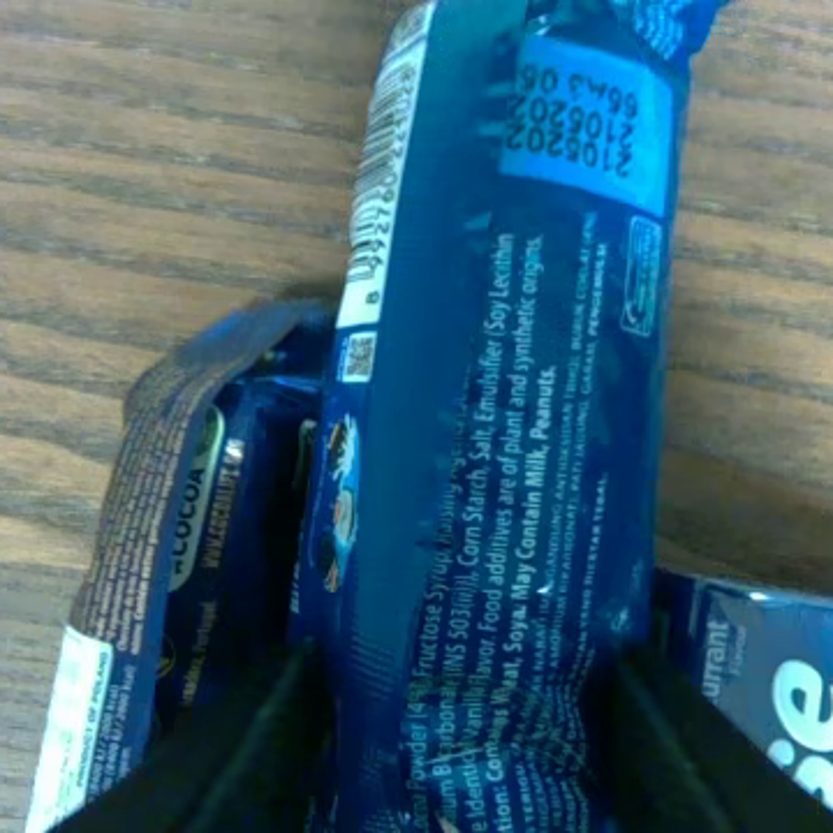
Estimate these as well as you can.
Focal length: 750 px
### To crop away whatever lies beyond the blue packet at column 475, row 593, on the side opposite the blue Eclipse gum pack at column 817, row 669, which edge of the image would you trim, right or left?
Left

### Would it be false to say the blue packet at column 475, row 593 is to the left of the blue Eclipse gum pack from the camera's view?
No

